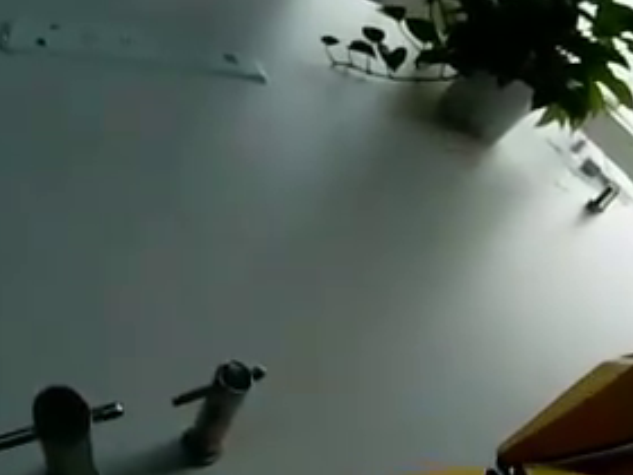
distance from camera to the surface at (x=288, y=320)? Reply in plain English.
The depth of the surface at (x=288, y=320) is 28.5 centimetres.
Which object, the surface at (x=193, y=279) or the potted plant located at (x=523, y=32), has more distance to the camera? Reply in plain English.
Between the potted plant located at (x=523, y=32) and the surface at (x=193, y=279), the one that lies farther from the camera is the potted plant located at (x=523, y=32).
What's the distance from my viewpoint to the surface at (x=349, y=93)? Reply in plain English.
Seen from the camera, the surface at (x=349, y=93) lies at a depth of 60.6 centimetres.
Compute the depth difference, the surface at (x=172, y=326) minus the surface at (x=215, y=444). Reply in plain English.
The surface at (x=172, y=326) is more remote from the camera than the surface at (x=215, y=444) by 5.3 centimetres.
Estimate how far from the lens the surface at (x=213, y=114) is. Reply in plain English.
Judging by eye, the surface at (x=213, y=114) is 41.0 centimetres from the camera.
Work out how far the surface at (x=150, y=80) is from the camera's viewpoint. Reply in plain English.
Judging by eye, the surface at (x=150, y=80) is 39.9 centimetres from the camera.
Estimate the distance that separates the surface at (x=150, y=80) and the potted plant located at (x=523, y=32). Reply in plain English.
Going straight from the surface at (x=150, y=80) to the potted plant located at (x=523, y=32) covers 54.2 centimetres.
